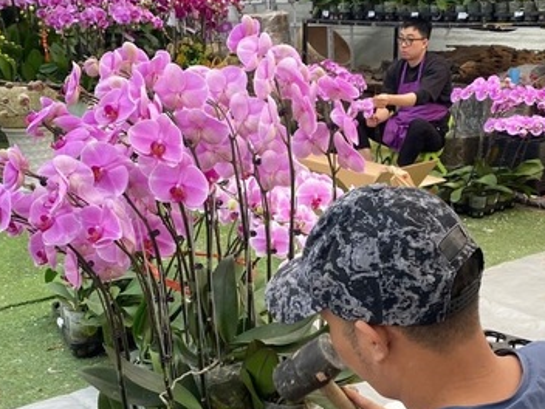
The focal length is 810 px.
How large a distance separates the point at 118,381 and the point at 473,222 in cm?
329

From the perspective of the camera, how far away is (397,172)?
2578 millimetres

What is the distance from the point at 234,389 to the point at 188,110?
1.45ft

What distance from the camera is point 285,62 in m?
1.10

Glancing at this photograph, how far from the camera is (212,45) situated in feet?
13.6

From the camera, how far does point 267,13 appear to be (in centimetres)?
674

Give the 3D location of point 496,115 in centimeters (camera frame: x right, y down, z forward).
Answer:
(123, -49, 442)

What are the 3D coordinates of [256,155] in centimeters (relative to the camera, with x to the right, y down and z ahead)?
(-2, -7, 111)

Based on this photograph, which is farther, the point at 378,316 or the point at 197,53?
the point at 197,53

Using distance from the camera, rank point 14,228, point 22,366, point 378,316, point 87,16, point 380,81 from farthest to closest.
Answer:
1. point 380,81
2. point 87,16
3. point 22,366
4. point 14,228
5. point 378,316

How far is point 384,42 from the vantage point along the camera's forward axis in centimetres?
745

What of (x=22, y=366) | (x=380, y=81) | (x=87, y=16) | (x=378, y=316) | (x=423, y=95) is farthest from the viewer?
(x=380, y=81)

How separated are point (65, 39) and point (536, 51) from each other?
345cm

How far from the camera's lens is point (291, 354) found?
1.22 m

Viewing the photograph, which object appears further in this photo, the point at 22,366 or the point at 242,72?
the point at 22,366

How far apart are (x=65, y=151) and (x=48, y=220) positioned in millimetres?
88

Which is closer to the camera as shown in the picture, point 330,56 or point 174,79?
point 174,79

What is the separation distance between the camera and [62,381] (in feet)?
8.18

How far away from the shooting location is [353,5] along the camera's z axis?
614 cm

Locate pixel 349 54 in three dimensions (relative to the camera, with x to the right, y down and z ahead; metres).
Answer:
(0.69, -1.34, 7.35)

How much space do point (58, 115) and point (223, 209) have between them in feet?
1.21

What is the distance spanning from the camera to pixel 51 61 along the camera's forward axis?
4166mm

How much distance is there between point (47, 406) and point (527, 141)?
318 centimetres
